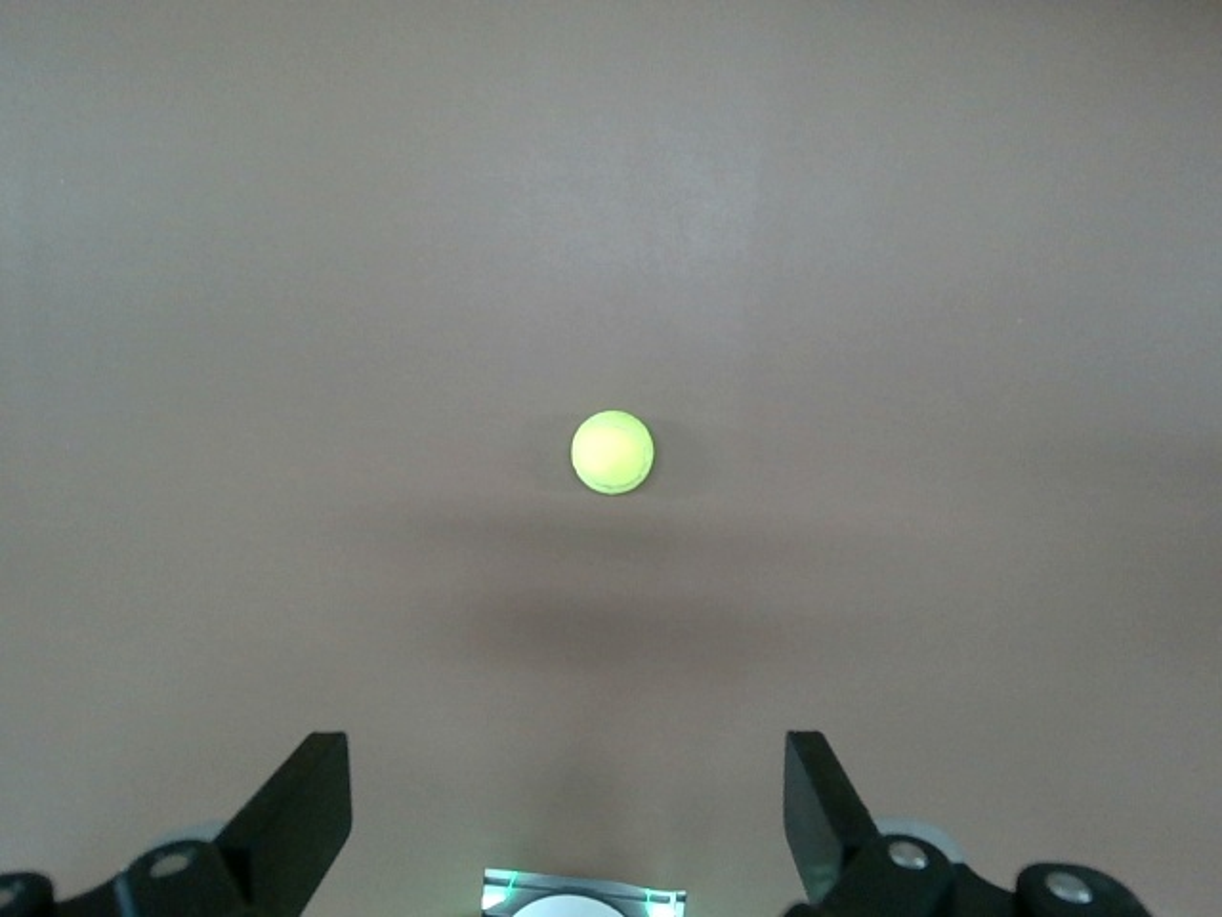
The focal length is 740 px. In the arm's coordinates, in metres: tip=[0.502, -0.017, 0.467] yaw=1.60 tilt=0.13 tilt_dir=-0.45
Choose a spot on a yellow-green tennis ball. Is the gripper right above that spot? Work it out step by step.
Yellow-green tennis ball: pixel (613, 444)
Spot straight below the gripper: (636, 437)
Error right in the image ≈ -0.016 m
Error up in the image ≈ -0.005 m
Image right, in the arm's axes = (cos(yaw), sin(yaw)) = (cos(1.60), sin(1.60)) = (-0.029, 1.000)
Image up, in the arm's axes = (-sin(yaw), cos(yaw)) = (-1.000, -0.029)
Move = error right · image right + error up · image up = -0.016 · (-0.029, 1.000) + (-0.005) · (-1.000, -0.029) = (0.005, -0.016) m
New position = tip + move = (0.502, -0.017) + (0.005, -0.016) = (0.507, -0.033) m
Distance to move = √(0.005² + (-0.016)²) = 0.017 m
Lined up (within 0.02 m)? 0.017 < 0.02, so yes
